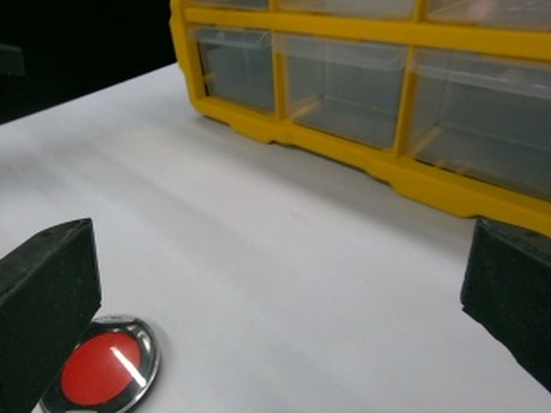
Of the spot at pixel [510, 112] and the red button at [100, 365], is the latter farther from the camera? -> no
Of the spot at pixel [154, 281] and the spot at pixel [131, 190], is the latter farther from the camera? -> yes
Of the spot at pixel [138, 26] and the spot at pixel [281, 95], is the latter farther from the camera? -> no
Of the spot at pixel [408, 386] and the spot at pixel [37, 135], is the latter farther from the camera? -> yes
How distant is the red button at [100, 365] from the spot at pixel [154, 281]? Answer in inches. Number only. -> 2.4
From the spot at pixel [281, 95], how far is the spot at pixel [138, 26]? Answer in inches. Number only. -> 51.1
